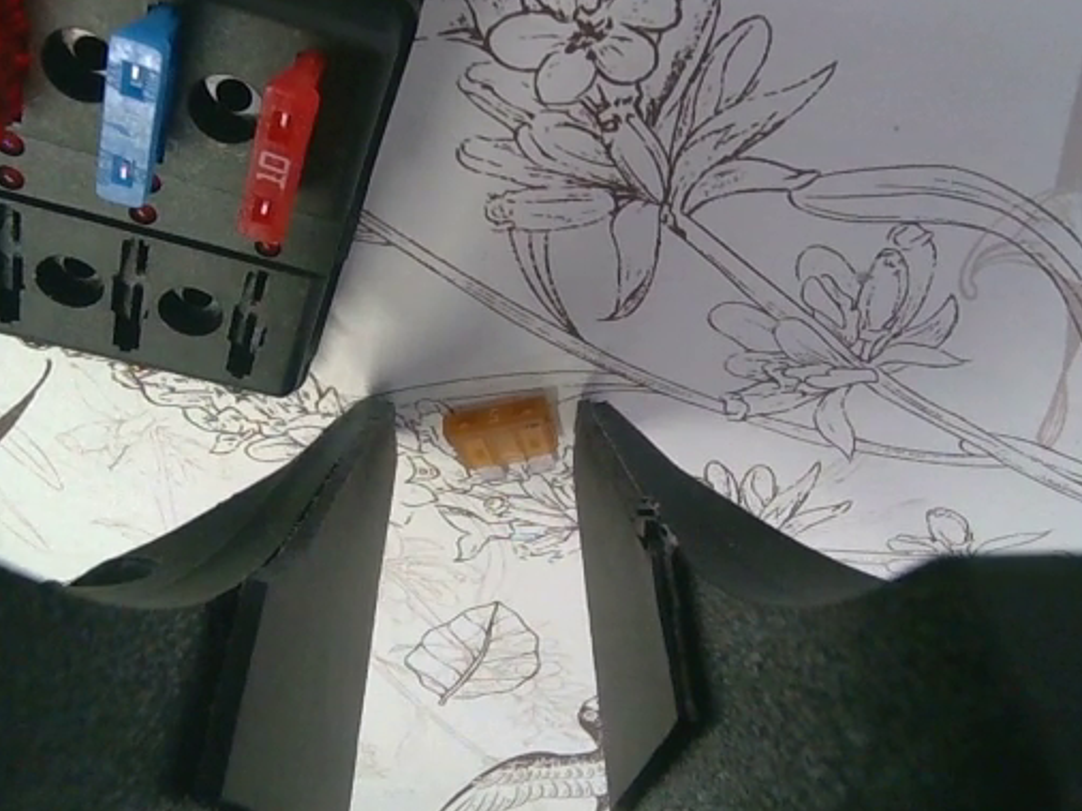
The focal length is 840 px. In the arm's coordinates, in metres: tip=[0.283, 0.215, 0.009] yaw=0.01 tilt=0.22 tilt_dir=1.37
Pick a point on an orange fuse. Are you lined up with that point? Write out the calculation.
Orange fuse: pixel (501, 433)
Where the gripper would land: (464, 417)
Gap right in the picture ~ 0.007 m
Gap up in the picture ~ -0.003 m
Picture right, in the arm's axes = (cos(yaw), sin(yaw)) = (cos(0.01), sin(0.01)) = (1.000, 0.010)
Picture up, in the arm's axes = (-sin(yaw), cos(yaw)) = (-0.010, 1.000)
Move = gap right * picture right + gap up * picture up = 0.007 * (1.000, 0.010) + (-0.003) * (-0.010, 1.000) = (0.007, -0.003) m
Goal = tip + move = (0.283, 0.215) + (0.007, -0.003) = (0.290, 0.212) m
Distance to move = sqrt(0.007**2 + (-0.003)**2) = 0.008 m
Lined up (within 0.02 m)? 0.008 < 0.02, so yes
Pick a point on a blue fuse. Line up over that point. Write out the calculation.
Blue fuse: pixel (144, 43)
Where the gripper would land: (464, 417)
Gap right in the picture ~ -0.027 m
Gap up in the picture ~ 0.078 m
Picture right, in the arm's axes = (cos(yaw), sin(yaw)) = (cos(0.01), sin(0.01)) = (1.000, 0.010)
Picture up, in the arm's axes = (-sin(yaw), cos(yaw)) = (-0.010, 1.000)
Move = gap right * picture right + gap up * picture up = -0.027 * (1.000, 0.010) + 0.078 * (-0.010, 1.000) = (-0.028, 0.078) m
Goal = tip + move = (0.283, 0.215) + (-0.028, 0.078) = (0.255, 0.293) m
Distance to move = sqrt((-0.028)**2 + 0.078**2) = 0.083 m
Already lined up (within 0.02 m)? 0.083 >= 0.02, so no
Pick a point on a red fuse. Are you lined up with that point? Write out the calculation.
Red fuse: pixel (291, 97)
Where the gripper would land: (464, 417)
Gap right in the picture ~ -0.014 m
Gap up in the picture ~ 0.072 m
Picture right, in the arm's axes = (cos(yaw), sin(yaw)) = (cos(0.01), sin(0.01)) = (1.000, 0.010)
Picture up, in the arm's axes = (-sin(yaw), cos(yaw)) = (-0.010, 1.000)
Move = gap right * picture right + gap up * picture up = -0.014 * (1.000, 0.010) + 0.072 * (-0.010, 1.000) = (-0.015, 0.072) m
Goal = tip + move = (0.283, 0.215) + (-0.015, 0.072) = (0.268, 0.287) m
Distance to move = sqrt((-0.015)**2 + 0.072**2) = 0.074 m
Lined up (within 0.02 m)? 0.074 >= 0.02, so no
